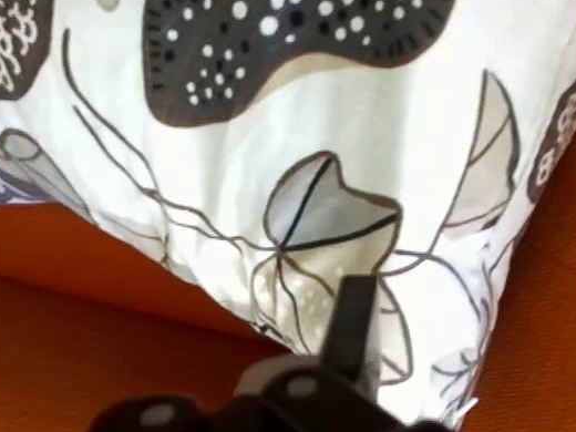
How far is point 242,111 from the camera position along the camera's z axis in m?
0.376

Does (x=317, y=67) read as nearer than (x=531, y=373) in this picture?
Yes

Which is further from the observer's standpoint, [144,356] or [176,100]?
[144,356]

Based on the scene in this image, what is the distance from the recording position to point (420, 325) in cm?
37.2

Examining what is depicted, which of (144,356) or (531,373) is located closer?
(531,373)

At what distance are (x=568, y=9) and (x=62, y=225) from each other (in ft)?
1.280

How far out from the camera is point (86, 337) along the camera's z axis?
22.41 inches

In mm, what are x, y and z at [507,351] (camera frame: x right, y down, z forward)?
(119, 75, 432)

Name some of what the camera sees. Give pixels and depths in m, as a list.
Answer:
- cushion [300, 185]: 0.377 m

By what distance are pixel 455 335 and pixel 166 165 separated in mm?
161

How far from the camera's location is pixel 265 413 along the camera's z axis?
0.114 m

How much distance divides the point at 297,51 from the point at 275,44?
1.0 cm

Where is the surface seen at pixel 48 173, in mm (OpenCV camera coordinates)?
(-122, -23, 459)

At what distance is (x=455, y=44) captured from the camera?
347mm

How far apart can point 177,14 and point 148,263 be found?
0.918ft

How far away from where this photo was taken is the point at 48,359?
20.88 inches

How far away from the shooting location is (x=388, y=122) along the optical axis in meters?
0.357

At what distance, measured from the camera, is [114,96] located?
0.401 m
